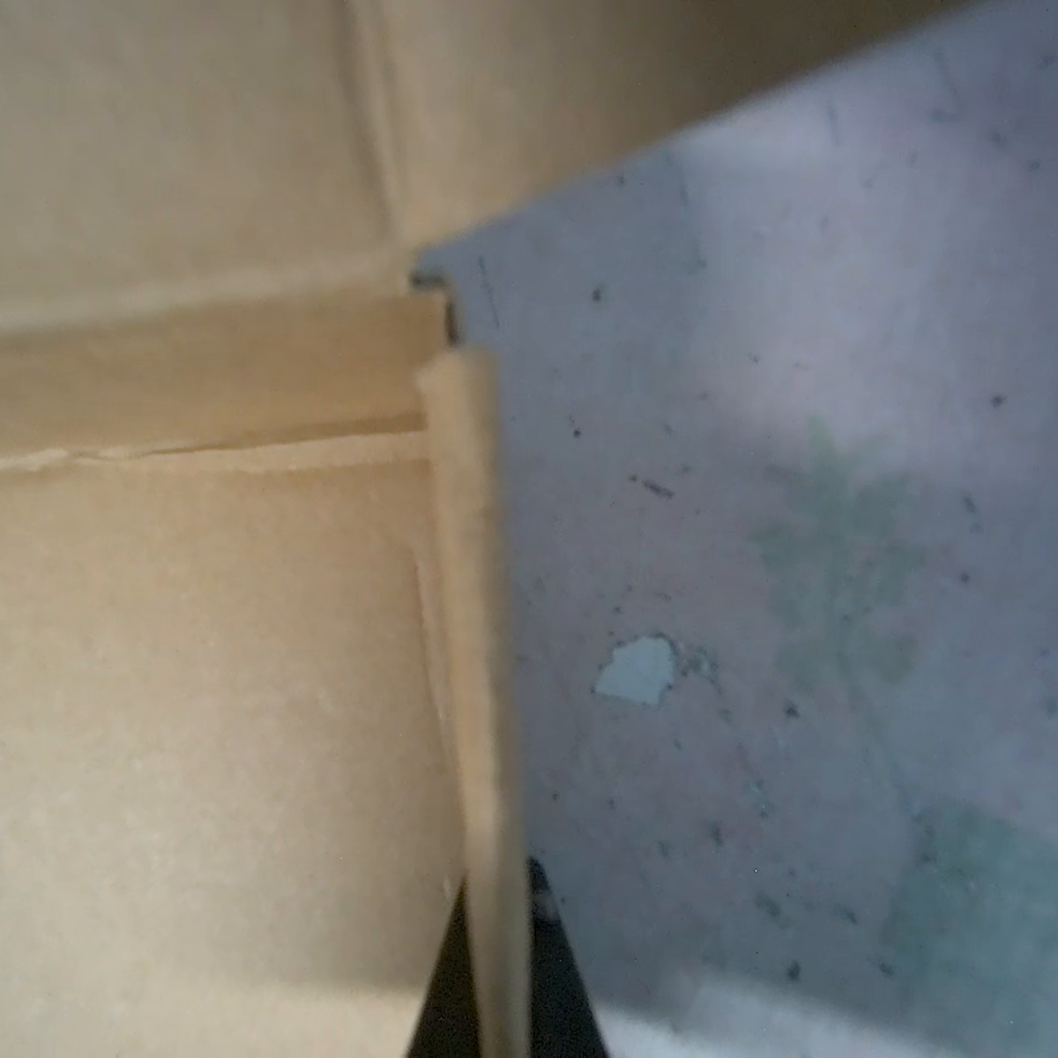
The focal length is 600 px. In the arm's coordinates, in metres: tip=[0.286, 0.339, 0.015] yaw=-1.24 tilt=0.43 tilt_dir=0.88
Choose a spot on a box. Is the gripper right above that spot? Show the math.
Box: at (79, 740)
Going straight down, the gripper lands at: (496, 878)
Gap right in the image ≈ -0.068 m
Gap up in the image ≈ 0.021 m
Image right, in the arm's axes = (cos(yaw), sin(yaw)) = (cos(-1.24), sin(-1.24)) = (0.325, -0.946)
Image up, in the arm's axes = (-sin(yaw), cos(yaw)) = (0.946, 0.325)
Move = gap right · image right + gap up · image up = -0.068 · (0.325, -0.946) + 0.021 · (0.946, 0.325) = (-0.002, 0.071) m
Goal = tip + move = (0.286, 0.339) + (-0.002, 0.071) = (0.284, 0.410) m
Length of the move = √((-0.002)² + 0.071²) = 0.071 m
Lined up (within 0.02 m)? 0.071 ≥ 0.02, so no
